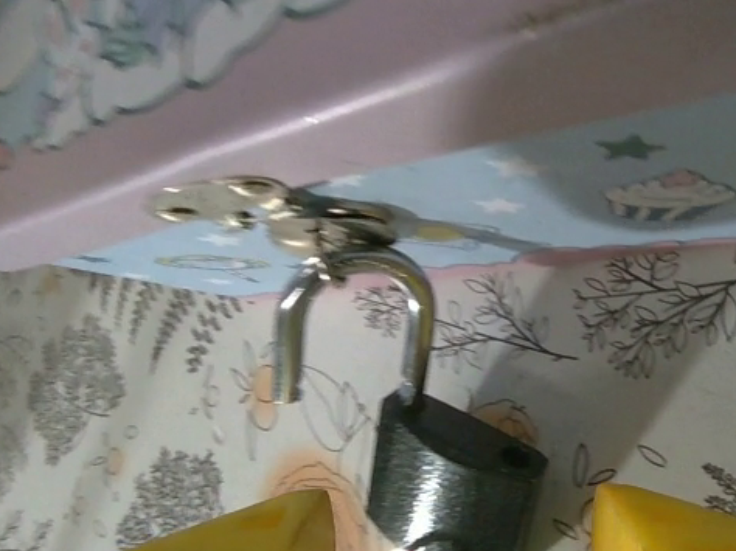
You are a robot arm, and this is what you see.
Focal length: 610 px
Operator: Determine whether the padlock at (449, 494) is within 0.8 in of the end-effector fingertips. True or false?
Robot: True
